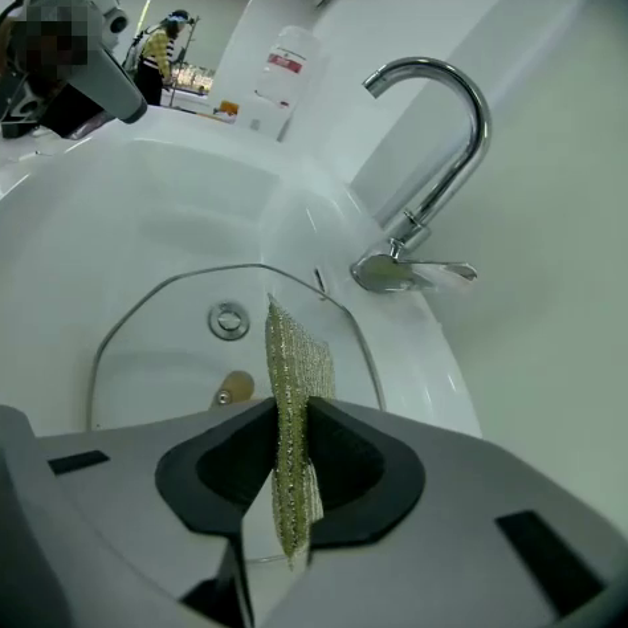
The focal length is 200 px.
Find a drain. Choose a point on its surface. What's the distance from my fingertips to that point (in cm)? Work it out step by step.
Where the fingertips would meet: pixel (281, 395), depth ≈ 10.7 cm
Drain: pixel (227, 317), depth ≈ 30.8 cm
Ahead = object depth − fingertip depth = 30.8 − 10.7 = 20.1 cm
Right of the fingertips ≈ -9.9 cm
Down from the fingertips ≈ -2.7 cm
Straight-line distance = √(ahead² + right² + down²) = √(20.1² + (-9.9)² + (-2.7)²) = 22.6 cm
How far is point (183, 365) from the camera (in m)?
0.240
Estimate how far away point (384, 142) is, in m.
0.322
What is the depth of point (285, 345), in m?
0.114
